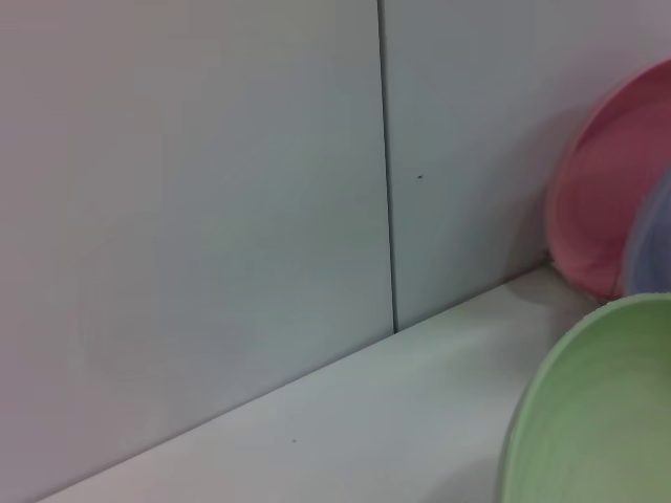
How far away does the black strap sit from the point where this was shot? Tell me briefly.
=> This image doesn't seem to have a black strap in it.
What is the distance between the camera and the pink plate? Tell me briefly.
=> The camera is 519 millimeters from the pink plate.
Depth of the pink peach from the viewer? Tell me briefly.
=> I don't see any pink peach in this image.
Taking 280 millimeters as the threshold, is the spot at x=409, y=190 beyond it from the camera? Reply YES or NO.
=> YES
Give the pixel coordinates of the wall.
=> x=209, y=209
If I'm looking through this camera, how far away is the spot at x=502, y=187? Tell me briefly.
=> The depth is 519 millimeters.
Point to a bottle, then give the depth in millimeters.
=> I don't see any bottle in this image.
